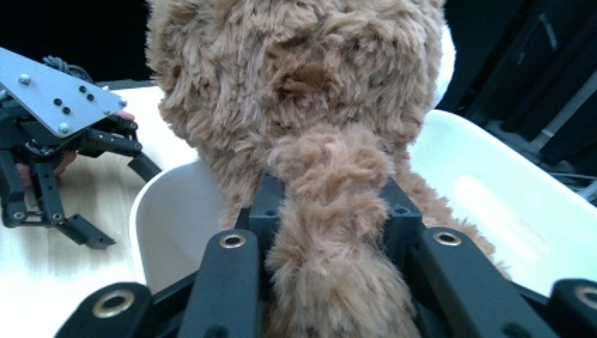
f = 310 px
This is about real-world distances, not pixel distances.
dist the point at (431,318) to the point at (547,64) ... 214.1 centimeters
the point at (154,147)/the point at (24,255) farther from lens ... the point at (154,147)
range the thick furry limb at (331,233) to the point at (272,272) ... 1.7 centimeters
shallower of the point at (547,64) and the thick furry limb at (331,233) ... the thick furry limb at (331,233)
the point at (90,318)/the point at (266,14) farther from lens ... the point at (266,14)
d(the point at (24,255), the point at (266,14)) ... 29.8 centimeters
